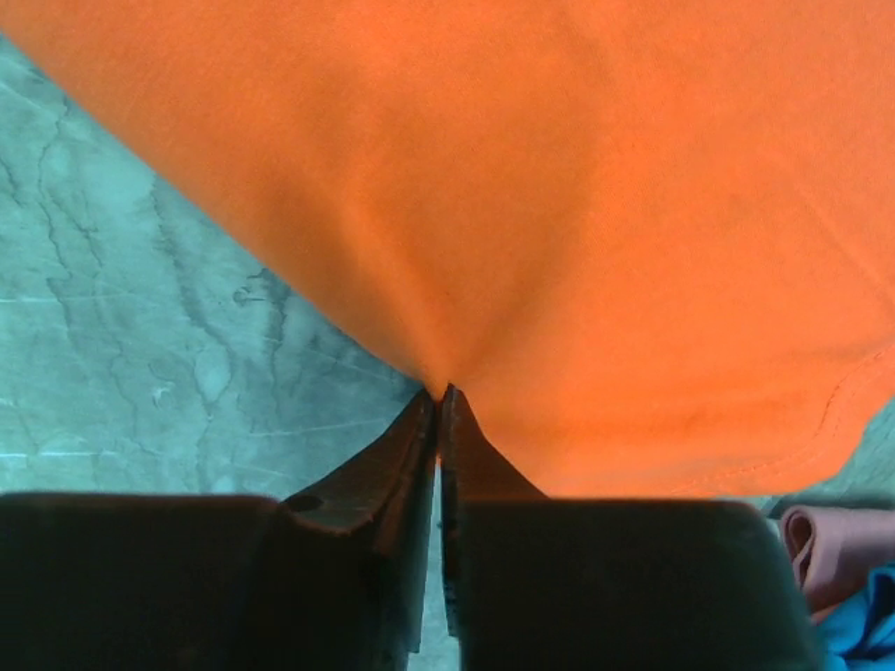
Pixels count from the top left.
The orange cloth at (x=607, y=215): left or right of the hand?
Right
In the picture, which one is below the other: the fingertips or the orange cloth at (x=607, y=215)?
The fingertips
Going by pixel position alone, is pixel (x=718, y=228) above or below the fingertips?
Above
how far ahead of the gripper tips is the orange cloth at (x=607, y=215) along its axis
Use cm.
Roughly 2.2 cm
